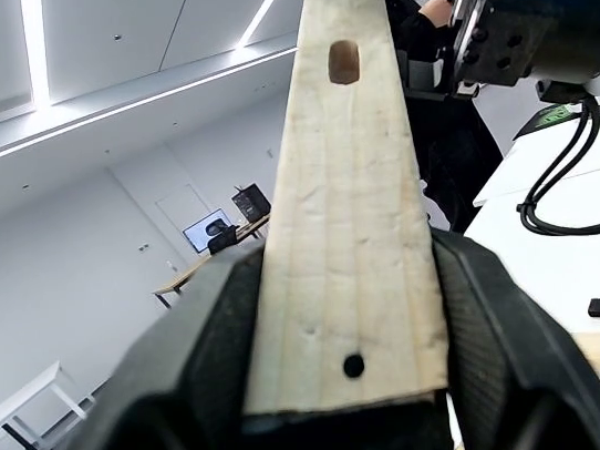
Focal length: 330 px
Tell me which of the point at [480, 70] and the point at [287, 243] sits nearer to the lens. The point at [287, 243].
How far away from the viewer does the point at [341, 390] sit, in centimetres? 6.5 centimetres.
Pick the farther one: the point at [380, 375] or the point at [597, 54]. The point at [597, 54].
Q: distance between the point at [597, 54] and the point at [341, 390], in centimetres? 22.9 centimetres.
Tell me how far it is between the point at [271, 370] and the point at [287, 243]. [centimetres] 2.9 centimetres.
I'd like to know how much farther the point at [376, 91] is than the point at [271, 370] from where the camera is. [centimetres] 3.5 centimetres.
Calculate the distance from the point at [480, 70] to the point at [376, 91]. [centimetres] 11.9 centimetres.
